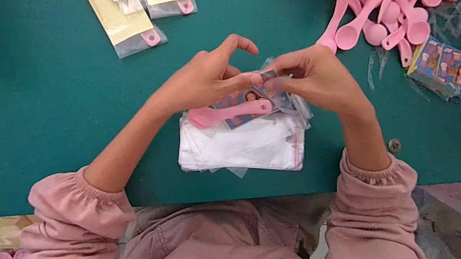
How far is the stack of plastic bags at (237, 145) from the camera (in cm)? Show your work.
Edge pixels: (179, 143), (304, 141)
Actual size parallel to the image plane ~ 18.6 cm
Size in the image = sqrt((304 - 179)**2 + (143 - 141)**2) = 125 px
Focal length ~ 250 px
Depth = focal length * actual size / size in the image = 250 * 18.6 / 125 = 37.2 cm
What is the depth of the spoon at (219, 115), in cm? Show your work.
Edge pixels: (188, 120), (272, 108)
Actual size parallel to the image plane ~ 11.6 cm
Size in the image = sqrt((272 - 188)**2 + (120 - 108)**2) = 85 px
Depth = focal length * actual size / size in the image = 250 * 11.6 / 85 = 34.1 cm
